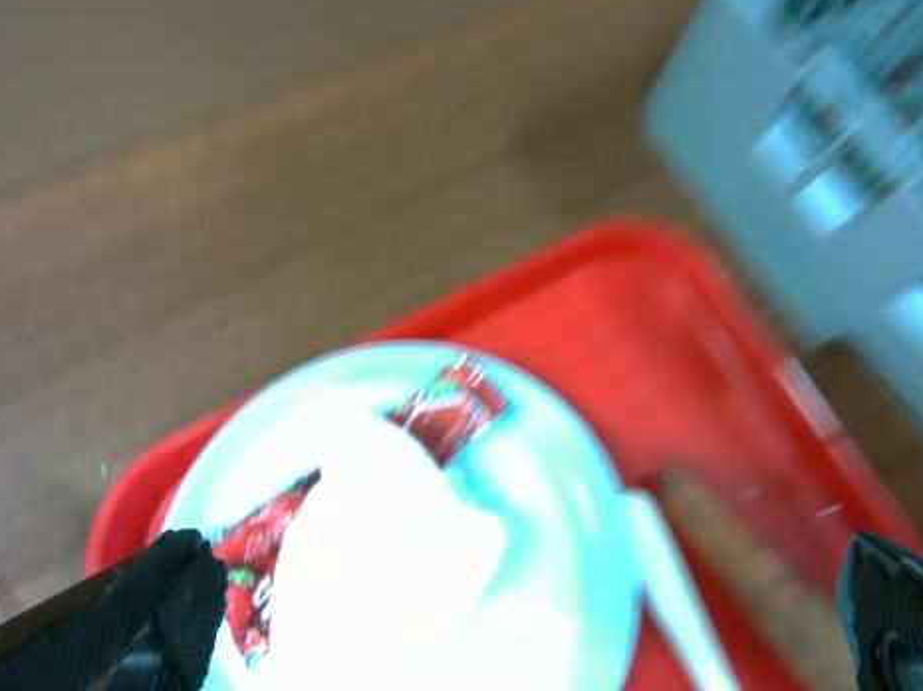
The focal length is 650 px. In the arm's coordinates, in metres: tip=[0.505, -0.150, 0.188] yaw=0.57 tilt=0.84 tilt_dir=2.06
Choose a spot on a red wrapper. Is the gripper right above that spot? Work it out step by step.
Red wrapper: pixel (453, 398)
Spot straight below the gripper: (485, 582)
Offset right in the image: about -0.017 m
Offset up in the image: about 0.074 m
Image right, in the arm's axes = (cos(yaw), sin(yaw)) = (cos(0.57), sin(0.57)) = (0.842, 0.540)
Image up, in the arm's axes = (-sin(yaw), cos(yaw)) = (-0.540, 0.842)
Move = offset right * image right + offset up * image up = -0.017 * (0.842, 0.540) + 0.074 * (-0.540, 0.842) = (-0.054, 0.053) m
Target = tip + move = (0.505, -0.150) + (-0.054, 0.053) = (0.451, -0.097) m
Length of the move = sqrt((-0.054)^2 + 0.053^2) = 0.076 m
Lined up (within 0.02 m)? 0.076 >= 0.02, so no
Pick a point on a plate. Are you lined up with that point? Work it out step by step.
Plate: pixel (560, 497)
Spot straight below the gripper: (485, 582)
Offset right in the image: about 0.030 m
Offset up in the image: about 0.034 m
Image right, in the arm's axes = (cos(yaw), sin(yaw)) = (cos(0.57), sin(0.57)) = (0.842, 0.540)
Image up, in the arm's axes = (-sin(yaw), cos(yaw)) = (-0.540, 0.842)
Move = offset right * image right + offset up * image up = 0.030 * (0.842, 0.540) + 0.034 * (-0.540, 0.842) = (0.007, 0.045) m
Target = tip + move = (0.505, -0.150) + (0.007, 0.045) = (0.512, -0.105) m
Length of the move = sqrt(0.007^2 + 0.045^2) = 0.046 m
Lined up (within 0.02 m)? 0.046 >= 0.02, so no
